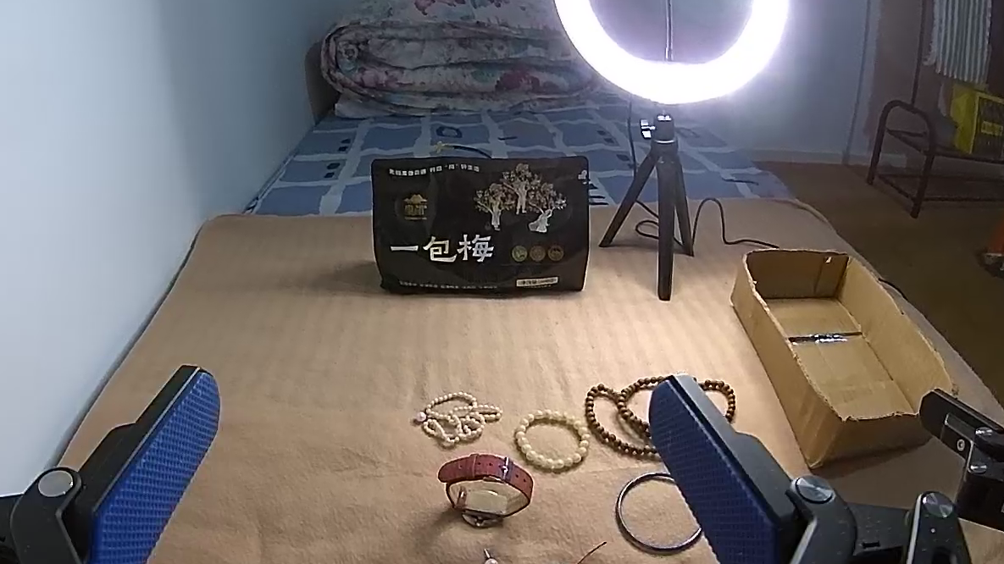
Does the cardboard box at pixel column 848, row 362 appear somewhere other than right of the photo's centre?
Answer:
no
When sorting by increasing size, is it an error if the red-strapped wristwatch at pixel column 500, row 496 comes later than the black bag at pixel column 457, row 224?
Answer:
yes
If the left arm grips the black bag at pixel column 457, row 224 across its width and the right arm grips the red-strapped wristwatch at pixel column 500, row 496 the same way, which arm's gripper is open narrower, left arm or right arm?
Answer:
right arm
